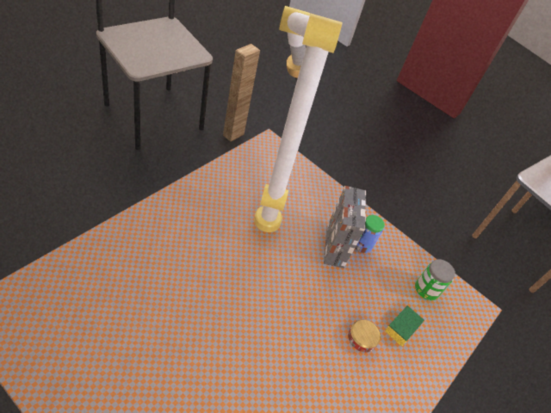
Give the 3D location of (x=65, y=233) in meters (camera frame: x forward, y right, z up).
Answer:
(2.179, -0.920, -0.119)

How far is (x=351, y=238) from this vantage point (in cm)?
140.9

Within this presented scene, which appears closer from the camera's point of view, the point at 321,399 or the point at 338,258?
the point at 321,399

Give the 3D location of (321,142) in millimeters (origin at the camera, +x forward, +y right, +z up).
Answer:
(2906, 270, 376)

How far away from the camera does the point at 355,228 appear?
137.3 centimetres

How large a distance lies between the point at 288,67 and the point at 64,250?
84.2 centimetres

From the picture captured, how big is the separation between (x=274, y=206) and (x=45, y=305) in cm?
66.8

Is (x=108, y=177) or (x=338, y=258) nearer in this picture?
(x=338, y=258)

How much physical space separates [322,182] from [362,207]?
0.344 m

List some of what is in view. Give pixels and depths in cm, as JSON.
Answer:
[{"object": "can", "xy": [364, 335], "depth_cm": 134.4}, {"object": "sponge", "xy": [404, 325], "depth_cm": 138.4}, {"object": "jar", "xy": [370, 233], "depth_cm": 149.4}]

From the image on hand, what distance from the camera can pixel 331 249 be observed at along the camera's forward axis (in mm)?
1460

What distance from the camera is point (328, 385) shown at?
4.175 ft

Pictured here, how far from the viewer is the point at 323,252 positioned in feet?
5.068

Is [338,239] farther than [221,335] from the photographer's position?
Yes

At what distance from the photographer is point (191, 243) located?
147.3 cm

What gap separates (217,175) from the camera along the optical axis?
1.670 meters

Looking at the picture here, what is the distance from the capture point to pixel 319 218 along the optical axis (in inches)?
64.23

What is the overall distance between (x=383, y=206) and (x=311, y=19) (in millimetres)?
1743
